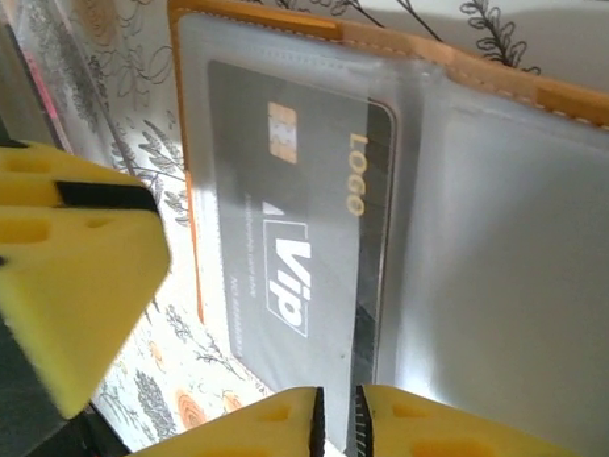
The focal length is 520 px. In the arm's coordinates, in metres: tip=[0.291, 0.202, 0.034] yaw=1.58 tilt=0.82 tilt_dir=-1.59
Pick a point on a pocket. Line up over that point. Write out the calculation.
Pocket: at (292, 239)
Spot straight below the gripper: (380, 380)
Gap right in the picture ≈ -0.025 m
Gap up in the picture ≈ 0.022 m
Picture right, in the arm's axes = (cos(yaw), sin(yaw)) = (cos(1.58), sin(1.58)) = (-0.009, 1.000)
Picture up, in the arm's axes = (-sin(yaw), cos(yaw)) = (-1.000, -0.009)
Move = gap right × picture right + gap up × picture up = -0.025 × (-0.009, 1.000) + 0.022 × (-1.000, -0.009) = (-0.022, -0.025) m
New position = tip + move = (0.291, 0.202) + (-0.022, -0.025) = (0.269, 0.177) m
Length of the move = √((-0.022)² + (-0.025)²) = 0.033 m
Lined up before moving (within 0.02 m)? 0.033 ≥ 0.02, so no
